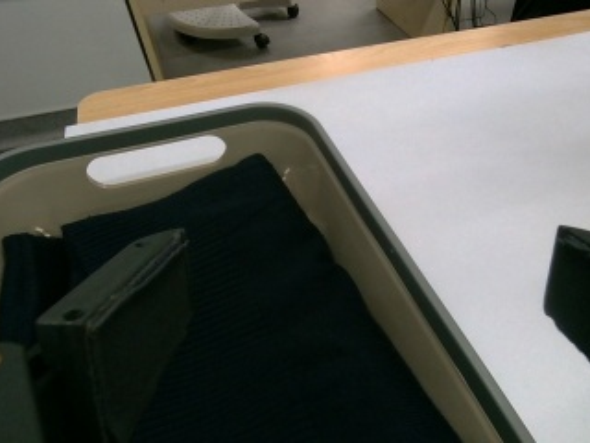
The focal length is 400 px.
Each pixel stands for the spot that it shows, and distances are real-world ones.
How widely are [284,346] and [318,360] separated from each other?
2.1 centimetres

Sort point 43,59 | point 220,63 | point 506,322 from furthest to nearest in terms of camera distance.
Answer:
point 220,63, point 43,59, point 506,322

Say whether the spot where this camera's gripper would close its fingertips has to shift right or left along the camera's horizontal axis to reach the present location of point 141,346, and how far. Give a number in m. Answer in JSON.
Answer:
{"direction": "left", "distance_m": 0.046}

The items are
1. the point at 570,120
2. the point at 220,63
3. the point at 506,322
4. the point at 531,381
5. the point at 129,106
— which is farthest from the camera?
the point at 220,63

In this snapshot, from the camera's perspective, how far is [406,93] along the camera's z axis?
423mm

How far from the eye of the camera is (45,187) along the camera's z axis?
243 millimetres

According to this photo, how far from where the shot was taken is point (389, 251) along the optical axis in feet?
0.60

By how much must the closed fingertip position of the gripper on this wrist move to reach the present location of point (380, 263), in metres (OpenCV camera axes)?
(0.023, 0.013, 0.078)

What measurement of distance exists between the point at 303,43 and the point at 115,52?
0.82 metres

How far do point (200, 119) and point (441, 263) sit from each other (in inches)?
7.41

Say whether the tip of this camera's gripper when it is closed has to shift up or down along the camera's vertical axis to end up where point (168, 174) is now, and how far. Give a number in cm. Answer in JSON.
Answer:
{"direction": "up", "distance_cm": 3.7}

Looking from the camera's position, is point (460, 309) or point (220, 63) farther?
point (220, 63)

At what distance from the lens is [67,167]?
24.3 cm

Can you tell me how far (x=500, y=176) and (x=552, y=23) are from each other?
420mm

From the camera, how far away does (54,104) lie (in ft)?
4.42

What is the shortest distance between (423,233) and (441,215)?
0.03 meters

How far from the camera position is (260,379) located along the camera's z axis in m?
0.18

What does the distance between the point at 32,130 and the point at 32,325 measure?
1423 millimetres

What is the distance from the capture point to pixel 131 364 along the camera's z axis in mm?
70

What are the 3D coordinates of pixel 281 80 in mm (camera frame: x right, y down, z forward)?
(-16, -170, 482)

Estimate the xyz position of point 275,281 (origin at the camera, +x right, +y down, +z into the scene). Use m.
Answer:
(-0.010, 0.033, 0.223)

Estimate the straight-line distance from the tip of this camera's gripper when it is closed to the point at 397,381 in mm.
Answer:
85

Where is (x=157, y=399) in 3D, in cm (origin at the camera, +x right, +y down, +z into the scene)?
(-6.0, 7.9, 18.0)

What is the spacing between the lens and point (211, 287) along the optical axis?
0.22 metres

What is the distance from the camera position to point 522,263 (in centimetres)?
27.3

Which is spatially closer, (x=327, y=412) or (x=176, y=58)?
(x=327, y=412)

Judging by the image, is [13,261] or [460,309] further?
[460,309]
